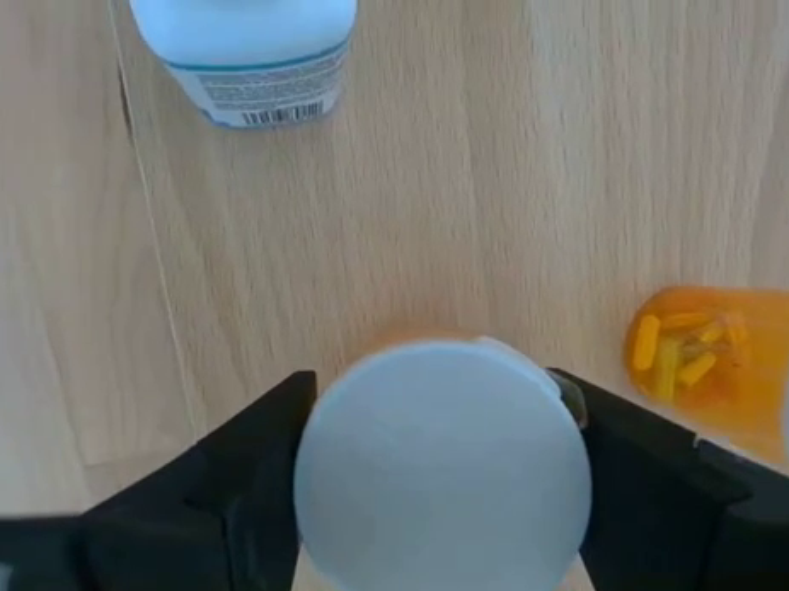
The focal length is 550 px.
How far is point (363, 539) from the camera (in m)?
0.084
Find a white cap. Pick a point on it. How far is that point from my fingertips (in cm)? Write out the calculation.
Where the fingertips would meet: at (425, 398), depth ~ 10.9 cm
White cap: at (445, 474), depth ~ 8.3 cm
Forward = object depth - fingertip depth = 8.3 - 10.9 = -2.6 cm
Right of the fingertips ~ 0.1 cm
Down from the fingertips ~ 0.7 cm
Distance = sqrt(forward**2 + right**2 + down**2) = sqrt((-2.6)**2 + 0.1**2 + 0.7**2) = 2.7 cm
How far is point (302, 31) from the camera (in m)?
0.086
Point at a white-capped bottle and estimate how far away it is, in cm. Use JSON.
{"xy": [251, 51], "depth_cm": 8.9}
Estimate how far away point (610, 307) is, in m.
0.163
